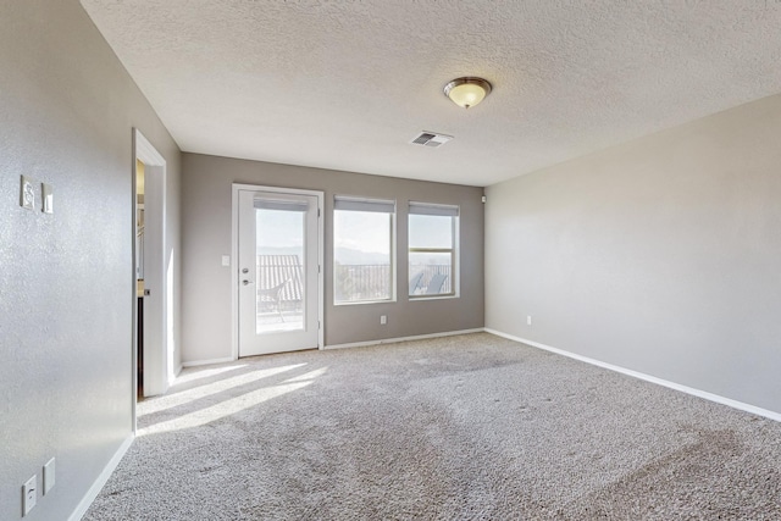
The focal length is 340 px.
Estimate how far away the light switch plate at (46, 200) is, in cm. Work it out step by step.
Edge pixels: (46, 183), (47, 214)
Real span ≈ 12.1 cm
Apparent span = √((47 - 46)² + (214 - 183)²) = 31 px
Depth = focal length · real span / apparent span = 340 · 12.1 / 31 = 132.7 cm
